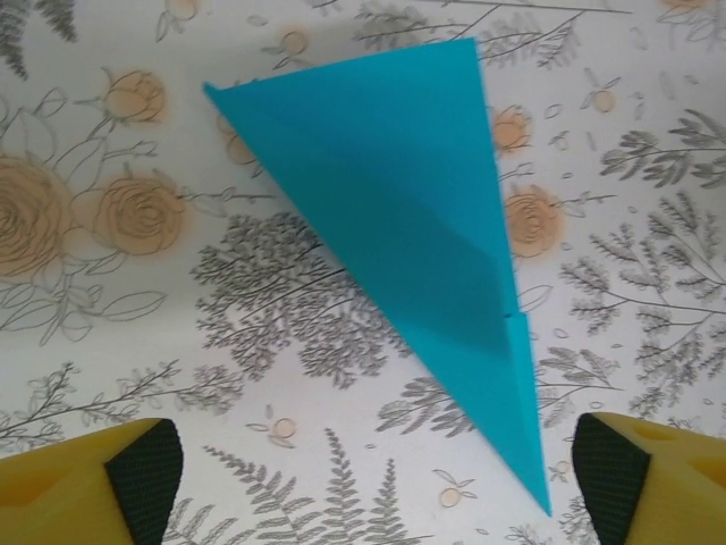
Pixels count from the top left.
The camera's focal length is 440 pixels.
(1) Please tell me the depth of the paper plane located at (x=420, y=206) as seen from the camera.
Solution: Maybe 170 mm.
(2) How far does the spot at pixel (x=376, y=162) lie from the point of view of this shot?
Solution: Looks like 166 mm.
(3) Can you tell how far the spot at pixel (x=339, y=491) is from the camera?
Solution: The spot at pixel (x=339, y=491) sits about 167 mm away.
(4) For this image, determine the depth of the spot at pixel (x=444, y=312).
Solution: Somewhere near 173 mm.
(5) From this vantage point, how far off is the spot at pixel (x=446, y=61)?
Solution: Looks like 169 mm.
